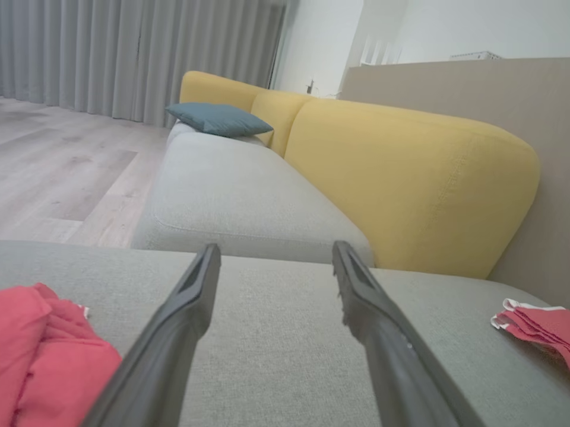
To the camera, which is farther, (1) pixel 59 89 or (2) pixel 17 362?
(1) pixel 59 89

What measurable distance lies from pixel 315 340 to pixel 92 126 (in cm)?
304.1

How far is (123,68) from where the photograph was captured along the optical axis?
3.063 m

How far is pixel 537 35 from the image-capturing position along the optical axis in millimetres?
1034

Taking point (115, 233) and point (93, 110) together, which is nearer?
point (115, 233)

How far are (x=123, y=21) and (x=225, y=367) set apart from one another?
3.751 metres

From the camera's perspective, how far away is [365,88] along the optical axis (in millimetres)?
1572

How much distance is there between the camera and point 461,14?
137.3 centimetres

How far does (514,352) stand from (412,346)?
0.443 m

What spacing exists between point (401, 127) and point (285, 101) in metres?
1.106

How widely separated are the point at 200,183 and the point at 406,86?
1014mm

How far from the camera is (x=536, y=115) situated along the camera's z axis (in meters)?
0.770

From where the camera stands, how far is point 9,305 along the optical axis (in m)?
0.181

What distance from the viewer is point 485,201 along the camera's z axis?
2.176 feet

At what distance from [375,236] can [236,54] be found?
326.8 cm

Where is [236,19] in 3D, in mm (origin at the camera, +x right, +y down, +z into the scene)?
(-537, -2127, 3215)

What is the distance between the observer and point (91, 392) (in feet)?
0.498

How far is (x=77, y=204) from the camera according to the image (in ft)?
3.924

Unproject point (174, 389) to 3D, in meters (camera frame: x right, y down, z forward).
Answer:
(-0.024, 0.038, 0.059)

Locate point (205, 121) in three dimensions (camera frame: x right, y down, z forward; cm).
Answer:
(-42.3, -48.8, 154.2)

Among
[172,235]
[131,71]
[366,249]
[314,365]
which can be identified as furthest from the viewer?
[131,71]

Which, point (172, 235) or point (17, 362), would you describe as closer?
point (17, 362)

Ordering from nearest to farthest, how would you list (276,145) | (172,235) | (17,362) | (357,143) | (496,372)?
(17,362) < (496,372) < (172,235) < (357,143) < (276,145)
